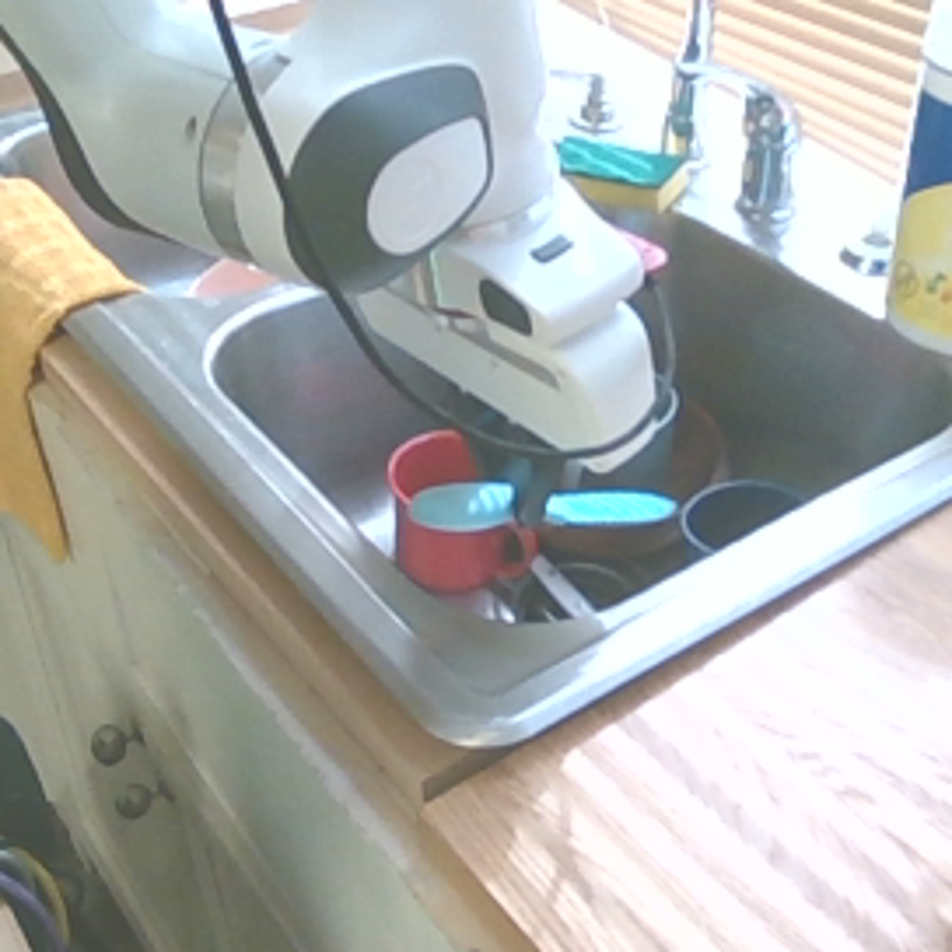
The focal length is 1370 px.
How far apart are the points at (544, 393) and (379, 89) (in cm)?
18.9
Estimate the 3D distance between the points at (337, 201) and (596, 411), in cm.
17.3
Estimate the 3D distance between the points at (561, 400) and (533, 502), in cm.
12.2
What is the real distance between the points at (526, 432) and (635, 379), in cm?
9.1
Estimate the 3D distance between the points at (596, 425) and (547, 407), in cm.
3.9
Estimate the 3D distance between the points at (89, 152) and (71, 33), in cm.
5.4
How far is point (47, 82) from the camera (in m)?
0.552
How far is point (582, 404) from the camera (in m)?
0.631
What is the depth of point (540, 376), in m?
0.662
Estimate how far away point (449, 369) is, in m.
0.726
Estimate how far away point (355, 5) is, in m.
0.537
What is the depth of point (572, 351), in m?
0.623
